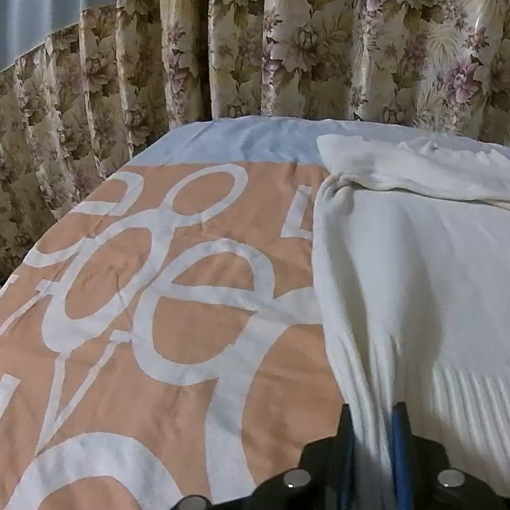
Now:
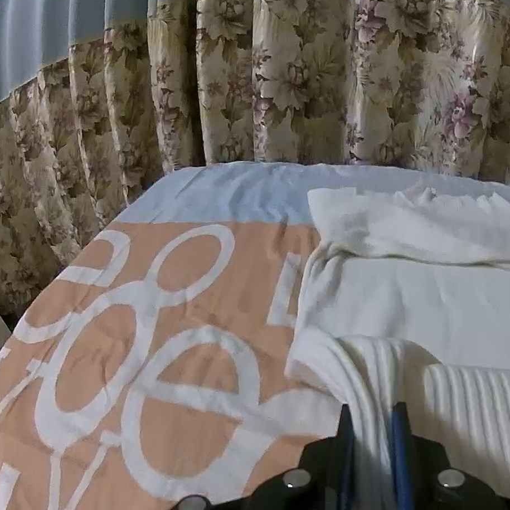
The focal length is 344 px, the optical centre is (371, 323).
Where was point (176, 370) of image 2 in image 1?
[191, 276]
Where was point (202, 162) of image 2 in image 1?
[210, 119]
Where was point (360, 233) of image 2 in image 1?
[368, 170]
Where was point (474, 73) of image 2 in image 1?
[476, 43]
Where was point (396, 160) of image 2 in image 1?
[398, 123]
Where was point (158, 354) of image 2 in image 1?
[173, 263]
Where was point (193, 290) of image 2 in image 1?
[208, 213]
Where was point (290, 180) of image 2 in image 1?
[298, 132]
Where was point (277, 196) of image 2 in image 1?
[286, 144]
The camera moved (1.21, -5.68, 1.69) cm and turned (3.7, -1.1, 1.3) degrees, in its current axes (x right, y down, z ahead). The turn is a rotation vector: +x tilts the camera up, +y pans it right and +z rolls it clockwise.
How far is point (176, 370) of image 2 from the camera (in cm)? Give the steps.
Match in image 1: (191, 276)
Lens distortion: too large to triangulate
Depth ≈ 23.8 cm
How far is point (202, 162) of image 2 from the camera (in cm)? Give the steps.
Match in image 1: (210, 119)
Lens distortion: too large to triangulate
Depth ≈ 73.9 cm
